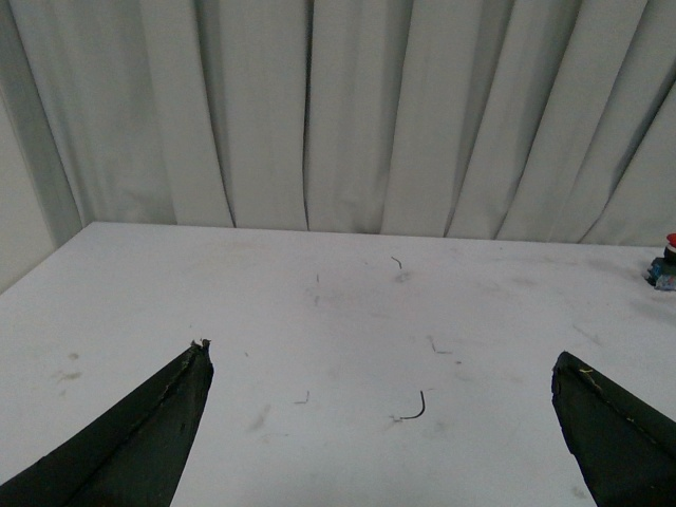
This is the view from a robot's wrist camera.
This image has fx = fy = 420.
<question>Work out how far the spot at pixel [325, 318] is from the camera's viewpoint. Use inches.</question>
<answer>20.4 in.</answer>
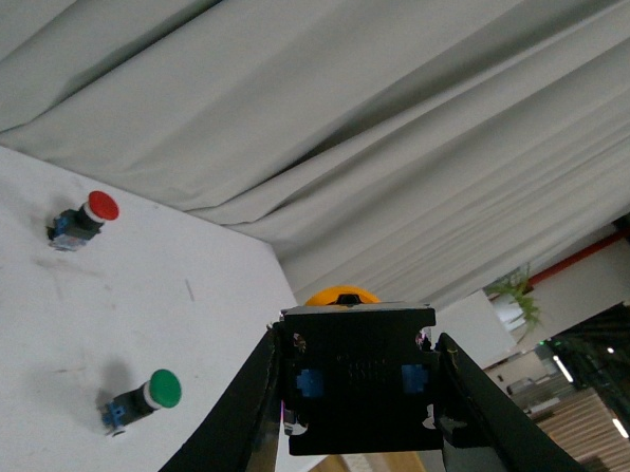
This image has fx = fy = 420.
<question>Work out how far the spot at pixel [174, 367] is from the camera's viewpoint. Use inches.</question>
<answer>21.1 in.</answer>
